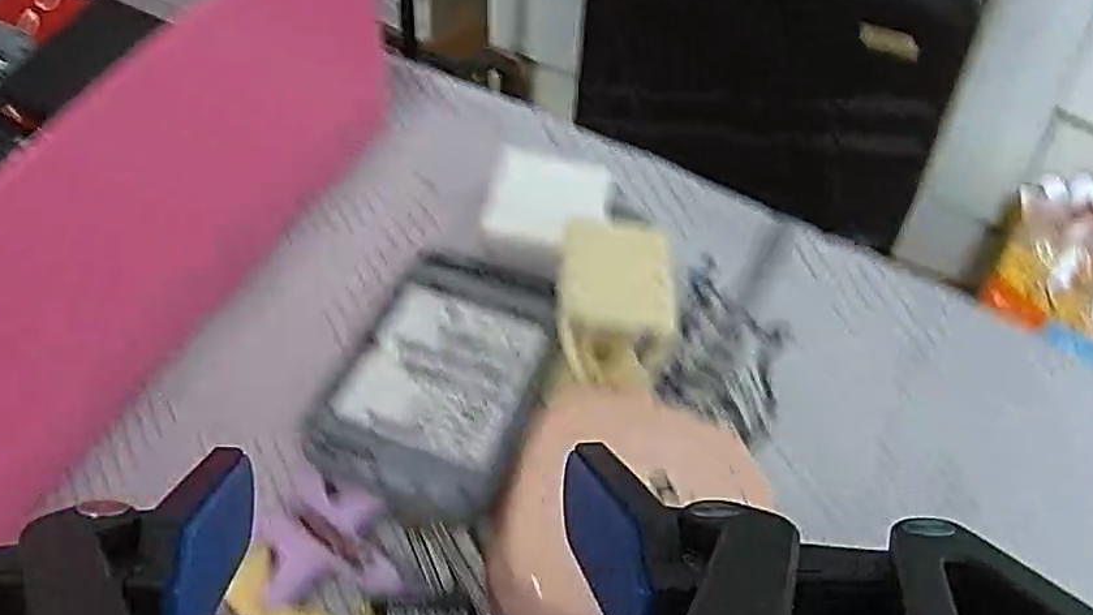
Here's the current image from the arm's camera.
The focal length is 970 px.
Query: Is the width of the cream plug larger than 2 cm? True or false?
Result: True
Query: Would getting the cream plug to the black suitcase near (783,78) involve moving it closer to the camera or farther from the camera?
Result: Farther
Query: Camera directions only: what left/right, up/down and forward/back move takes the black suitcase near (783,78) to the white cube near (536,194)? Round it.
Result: Left 29 cm / down 13 cm / back 47 cm
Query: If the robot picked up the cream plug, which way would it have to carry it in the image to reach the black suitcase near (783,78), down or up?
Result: Up
